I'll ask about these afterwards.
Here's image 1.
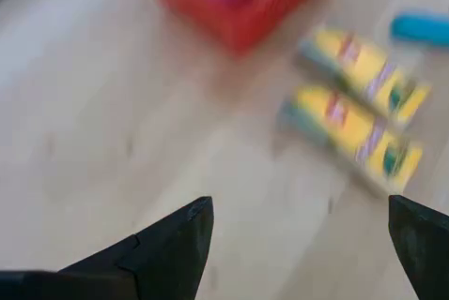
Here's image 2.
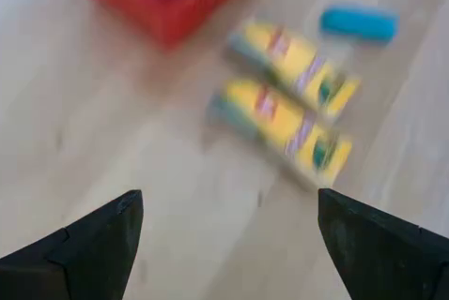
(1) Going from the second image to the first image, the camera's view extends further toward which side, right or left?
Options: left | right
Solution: left
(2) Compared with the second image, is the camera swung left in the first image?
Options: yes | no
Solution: yes
